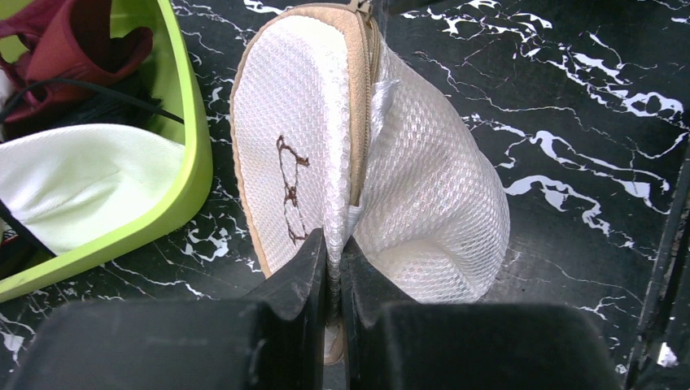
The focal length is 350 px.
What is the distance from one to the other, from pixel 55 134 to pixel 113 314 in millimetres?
264

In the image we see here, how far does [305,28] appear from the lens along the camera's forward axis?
5.54 inches

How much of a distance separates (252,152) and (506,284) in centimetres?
21.3

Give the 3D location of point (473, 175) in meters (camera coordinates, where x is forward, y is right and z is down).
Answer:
(0.178, 0.068, -0.012)

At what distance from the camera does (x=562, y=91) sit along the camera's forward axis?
0.989 ft

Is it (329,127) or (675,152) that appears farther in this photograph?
(675,152)

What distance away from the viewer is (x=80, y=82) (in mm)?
240

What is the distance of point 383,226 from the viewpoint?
0.490 ft

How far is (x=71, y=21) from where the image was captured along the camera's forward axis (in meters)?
0.234

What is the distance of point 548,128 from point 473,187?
16.8cm

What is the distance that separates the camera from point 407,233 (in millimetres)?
161

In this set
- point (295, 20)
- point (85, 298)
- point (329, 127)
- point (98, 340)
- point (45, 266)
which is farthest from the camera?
point (85, 298)

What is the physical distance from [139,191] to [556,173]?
34.4 centimetres

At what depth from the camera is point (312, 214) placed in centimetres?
14.5

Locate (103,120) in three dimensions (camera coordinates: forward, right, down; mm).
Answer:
(261, -176, -58)

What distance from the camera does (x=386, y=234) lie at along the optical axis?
0.152 meters

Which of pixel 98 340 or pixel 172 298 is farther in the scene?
pixel 172 298

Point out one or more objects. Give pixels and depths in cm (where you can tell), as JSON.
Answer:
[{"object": "round cream-white mesh laundry bag", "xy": [431, 187]}, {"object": "lime-green plastic basket", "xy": [195, 154], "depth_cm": 24.0}, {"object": "black white-veined tabletop", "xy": [569, 122], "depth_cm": 29.3}, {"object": "tan zip band", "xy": [364, 97]}]
